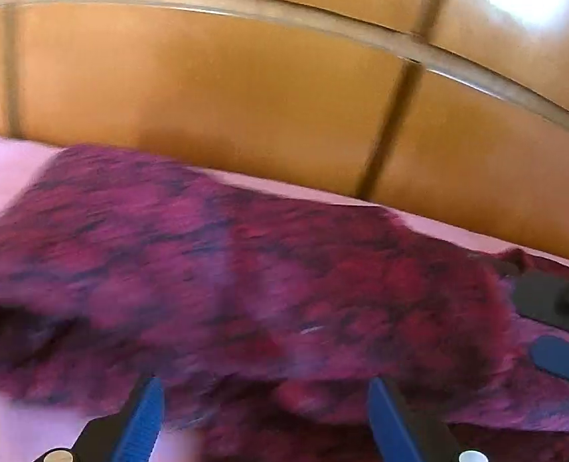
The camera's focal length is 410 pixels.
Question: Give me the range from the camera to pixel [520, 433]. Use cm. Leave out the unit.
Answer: 18.7

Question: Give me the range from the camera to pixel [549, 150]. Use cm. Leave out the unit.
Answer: 41.9

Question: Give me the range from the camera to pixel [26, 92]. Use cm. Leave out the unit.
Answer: 35.7

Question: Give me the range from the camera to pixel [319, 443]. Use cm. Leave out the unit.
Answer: 16.1

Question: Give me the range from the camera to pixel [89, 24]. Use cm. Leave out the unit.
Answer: 32.7

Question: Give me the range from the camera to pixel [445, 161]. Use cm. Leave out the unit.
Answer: 43.6

